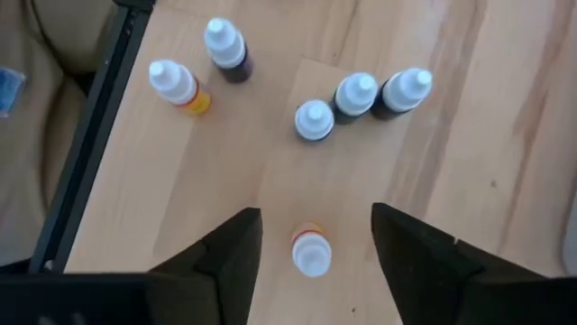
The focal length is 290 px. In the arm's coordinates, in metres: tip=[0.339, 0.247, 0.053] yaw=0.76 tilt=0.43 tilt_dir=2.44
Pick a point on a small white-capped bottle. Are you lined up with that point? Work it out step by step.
Small white-capped bottle: pixel (310, 251)
Going straight down, the gripper lands at: (314, 204)
Offset right in the picture ≈ -0.002 m
Offset up in the picture ≈ -0.017 m
Picture right, in the arm's axes = (cos(yaw), sin(yaw)) = (cos(0.76), sin(0.76)) = (0.725, 0.689)
Picture up, in the arm's axes = (-sin(yaw), cos(yaw)) = (-0.689, 0.725)
Move = offset right × picture right + offset up × picture up = -0.002 × (0.725, 0.689) + (-0.017) × (-0.689, 0.725) = (0.010, -0.014) m
New position = tip + move = (0.339, 0.247) + (0.010, -0.014) = (0.349, 0.233) m
Length of the move = √(0.010² + (-0.014)²) = 0.017 m
Lined up (within 0.02 m)? 0.017 < 0.02, so yes
